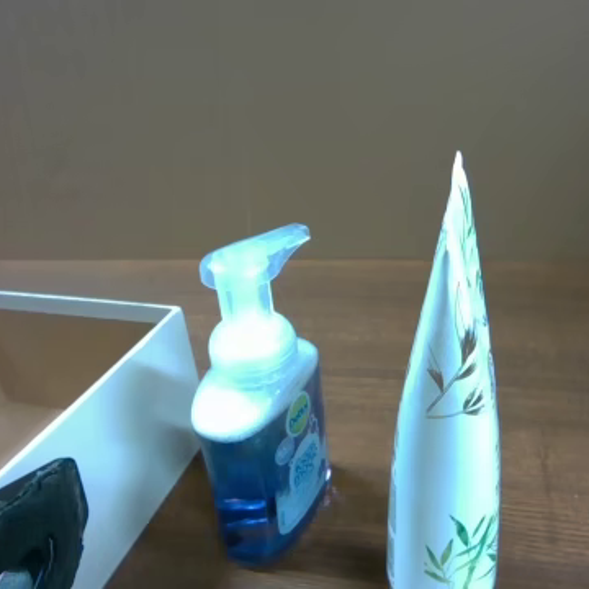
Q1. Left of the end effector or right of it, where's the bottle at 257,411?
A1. Left.

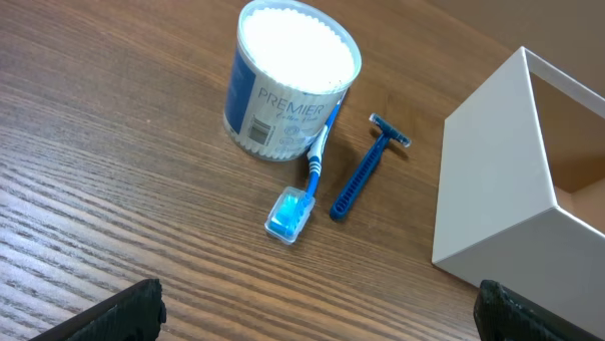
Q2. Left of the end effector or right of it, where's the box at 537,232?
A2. Right.

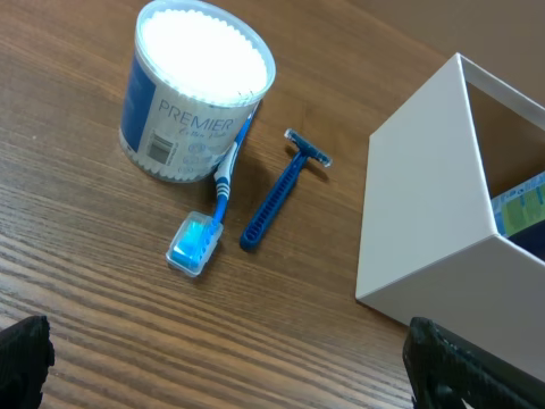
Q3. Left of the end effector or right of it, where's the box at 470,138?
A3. Right.

